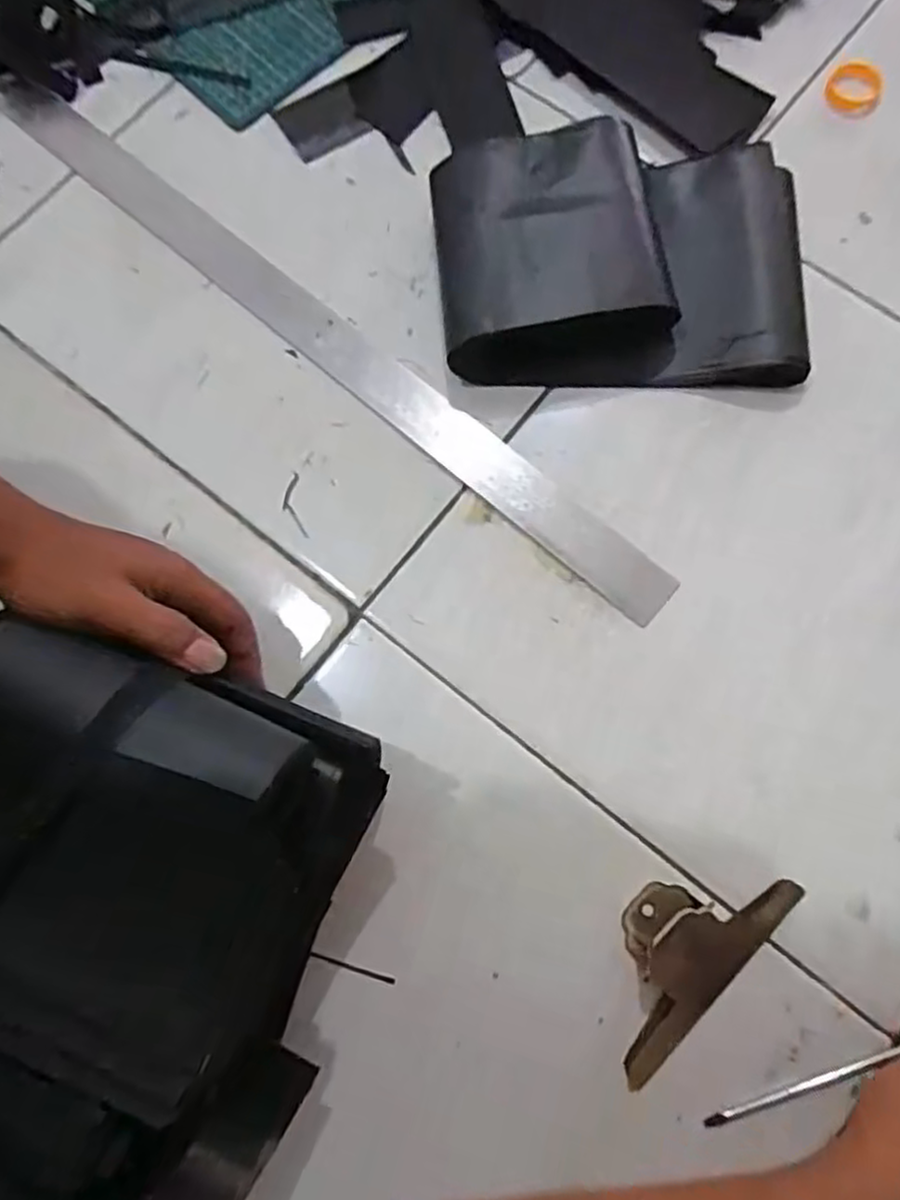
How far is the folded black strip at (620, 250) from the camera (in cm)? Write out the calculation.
Edge pixels: (435, 250), (800, 250)
True size ≈ 25.0 cm
Apparent size = 800 - 435 = 365 px
Focal length ≈ 700 px
Distance from the camera = focal length * true size / apparent size = 700 * 25.0 / 365 = 47.9 cm
